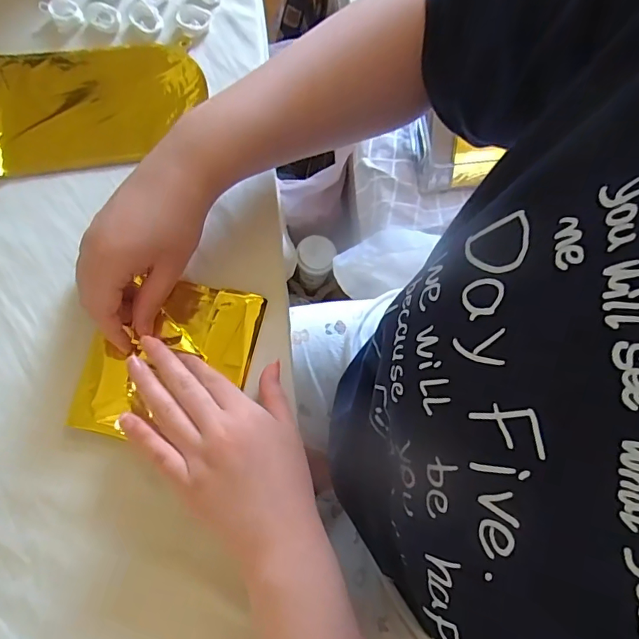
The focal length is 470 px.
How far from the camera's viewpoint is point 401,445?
32.1 cm

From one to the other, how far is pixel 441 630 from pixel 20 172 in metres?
0.47

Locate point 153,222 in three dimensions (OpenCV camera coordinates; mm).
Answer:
(-111, -62, 307)

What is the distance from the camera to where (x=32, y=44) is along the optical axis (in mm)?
435

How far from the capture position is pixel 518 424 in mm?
248

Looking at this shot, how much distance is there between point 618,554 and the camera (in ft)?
0.65

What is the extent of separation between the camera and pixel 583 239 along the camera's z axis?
228mm

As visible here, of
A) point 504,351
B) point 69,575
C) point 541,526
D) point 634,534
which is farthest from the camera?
point 69,575

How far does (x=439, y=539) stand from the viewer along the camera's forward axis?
27.6 cm

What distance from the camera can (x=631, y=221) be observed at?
0.21 m

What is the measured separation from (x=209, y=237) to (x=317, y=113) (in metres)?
0.12

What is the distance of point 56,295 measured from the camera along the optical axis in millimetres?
362

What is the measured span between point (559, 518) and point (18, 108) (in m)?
0.50

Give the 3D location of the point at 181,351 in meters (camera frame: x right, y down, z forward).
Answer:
(-0.104, 0.025, 0.343)

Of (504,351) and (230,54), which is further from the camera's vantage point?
(230,54)

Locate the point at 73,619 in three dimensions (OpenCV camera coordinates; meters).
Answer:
(-0.170, 0.208, 0.292)

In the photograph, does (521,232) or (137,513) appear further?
(137,513)

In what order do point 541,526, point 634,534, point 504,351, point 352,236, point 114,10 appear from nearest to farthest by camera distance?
point 634,534, point 541,526, point 504,351, point 114,10, point 352,236

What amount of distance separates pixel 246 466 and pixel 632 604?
0.627 feet

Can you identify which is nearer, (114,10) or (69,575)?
(69,575)

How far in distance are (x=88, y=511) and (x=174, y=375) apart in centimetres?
12.1

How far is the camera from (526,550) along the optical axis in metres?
0.23

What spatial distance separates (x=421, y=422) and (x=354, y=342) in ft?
0.92
